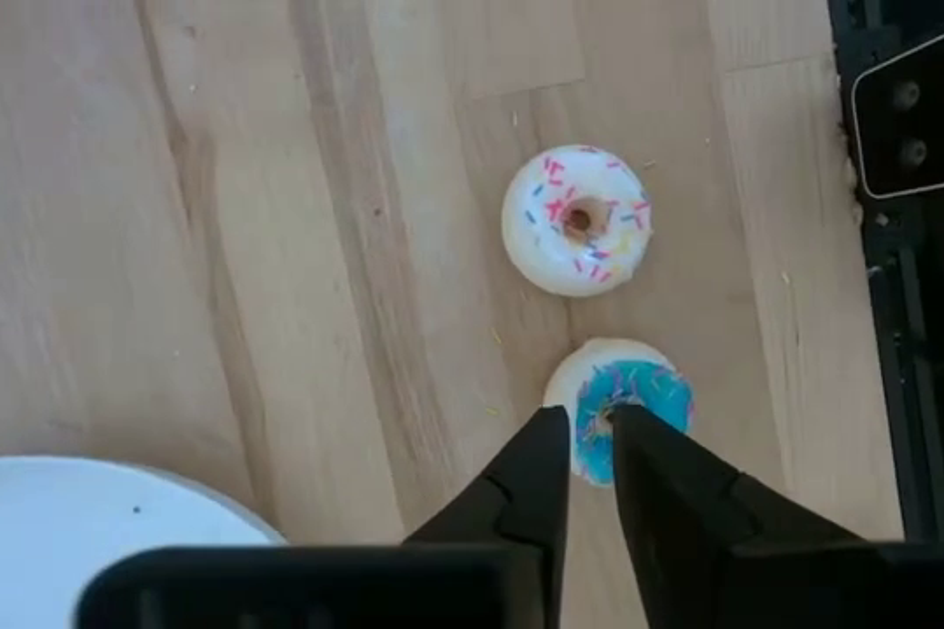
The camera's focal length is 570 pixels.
* **forward gripper travel left to the white-pink donut seen at (578, 219) (centimetres):** 8.5
* **axial distance tip to the tiny blue donut seen at (659, 391) (centimetres):** 7.0
* **the tiny blue donut seen at (659, 391) L/R of the gripper:** right
* **wrist frame vert delta from the gripper axis to the white-pink donut seen at (578, 219) (centimetres; use signs: + is up):** +2.3
